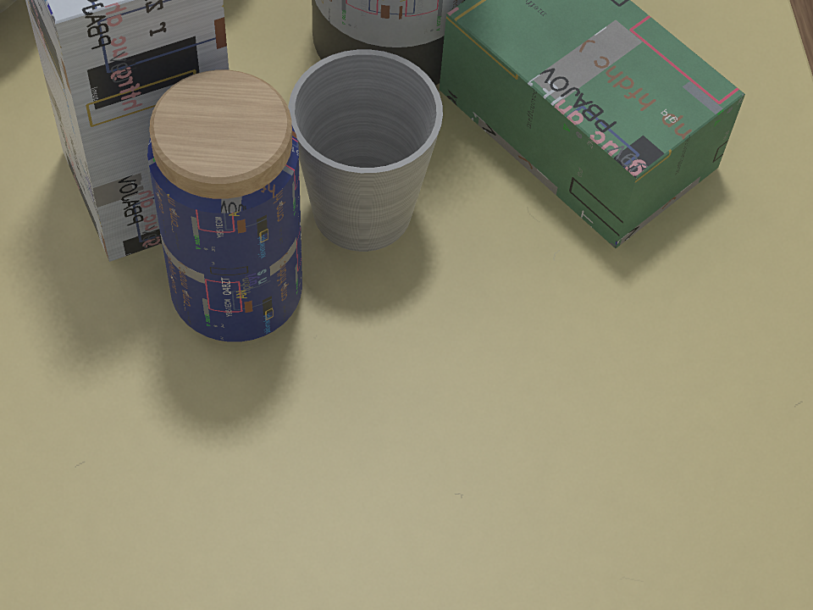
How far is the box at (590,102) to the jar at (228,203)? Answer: Straight line: 8.1 inches.
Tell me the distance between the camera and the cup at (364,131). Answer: I'd say 31.5 inches.
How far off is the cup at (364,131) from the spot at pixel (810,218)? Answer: roughly 9.4 inches
